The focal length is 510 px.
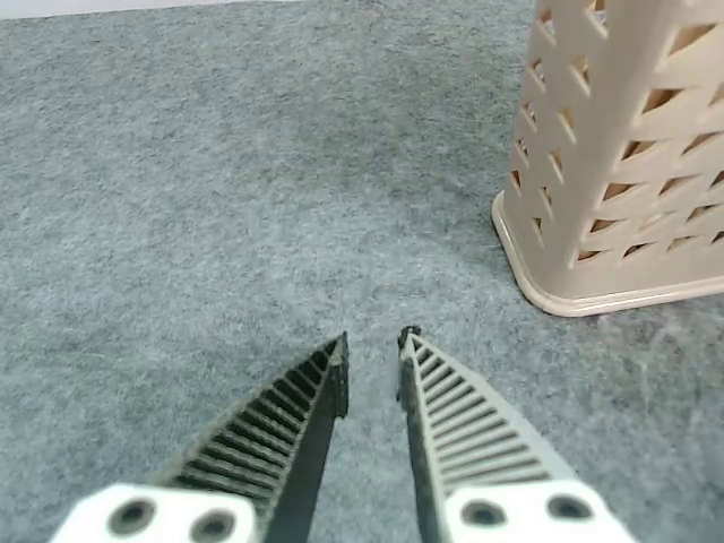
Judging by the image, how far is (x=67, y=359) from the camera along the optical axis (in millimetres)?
205

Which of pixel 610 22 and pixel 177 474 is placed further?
pixel 610 22

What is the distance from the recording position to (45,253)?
0.240 m

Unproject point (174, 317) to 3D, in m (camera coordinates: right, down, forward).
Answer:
(-0.078, 0.020, 0.213)

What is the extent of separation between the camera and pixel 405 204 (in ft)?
0.798

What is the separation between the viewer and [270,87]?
0.312 m

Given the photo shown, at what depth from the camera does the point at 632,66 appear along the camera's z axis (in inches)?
4.74

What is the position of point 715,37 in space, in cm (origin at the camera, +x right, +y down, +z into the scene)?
(7.7, -5.1, 11.0)

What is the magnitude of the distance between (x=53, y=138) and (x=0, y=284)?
4.16 inches

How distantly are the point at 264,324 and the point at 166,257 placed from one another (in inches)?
2.45

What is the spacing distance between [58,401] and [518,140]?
20.1cm

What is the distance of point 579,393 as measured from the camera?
0.180m

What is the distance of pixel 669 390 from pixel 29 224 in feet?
0.946

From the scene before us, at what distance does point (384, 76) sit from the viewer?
0.310 meters

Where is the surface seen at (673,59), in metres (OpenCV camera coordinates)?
(0.070, -0.047, 0.114)

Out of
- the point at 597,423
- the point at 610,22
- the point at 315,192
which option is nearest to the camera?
the point at 610,22

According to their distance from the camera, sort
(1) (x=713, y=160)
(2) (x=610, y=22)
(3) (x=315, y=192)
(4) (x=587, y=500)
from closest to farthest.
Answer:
(4) (x=587, y=500) → (2) (x=610, y=22) → (1) (x=713, y=160) → (3) (x=315, y=192)

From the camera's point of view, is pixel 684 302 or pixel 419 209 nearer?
pixel 684 302

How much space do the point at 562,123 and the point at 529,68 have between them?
0.097ft

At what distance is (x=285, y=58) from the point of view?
1.085ft

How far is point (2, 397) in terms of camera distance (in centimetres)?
19.6

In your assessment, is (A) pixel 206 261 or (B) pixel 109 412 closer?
(B) pixel 109 412

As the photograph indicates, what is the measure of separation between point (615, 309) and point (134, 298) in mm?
197
